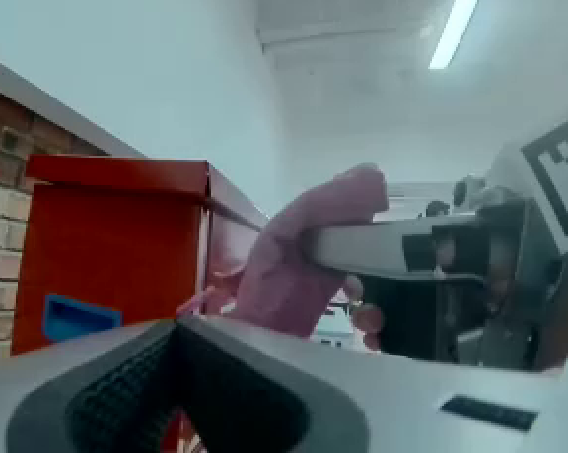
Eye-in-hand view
Point [328, 14] and the small blue label @ [77, 316]: which one is nearer to the camera?
(A) point [328, 14] (B) the small blue label @ [77, 316]
B

How far back from the lens is point [411, 28]?
(A) 2.90 m (B) 1.46 m (C) 2.05 m (D) 1.03 m
C

I'd like to know the distance between the small blue label @ [77, 316] and point [411, 28].
(A) 4.30 m (B) 2.69 m (C) 1.68 m (D) 6.88 m
B

What's the camera depth reading for point [403, 2]?
(A) 2.09 m (B) 4.45 m
A

From where the camera stands, is point [123, 357] or point [377, 81] closer?
(A) point [123, 357] (B) point [377, 81]
A

Quick check: how far is point [403, 2] from point [277, 136]?
(A) 0.84 m (B) 0.24 m (C) 1.57 m (D) 0.45 m
C

nearer the camera? point [121, 390] or point [277, 136]
(A) point [277, 136] (B) point [121, 390]
B

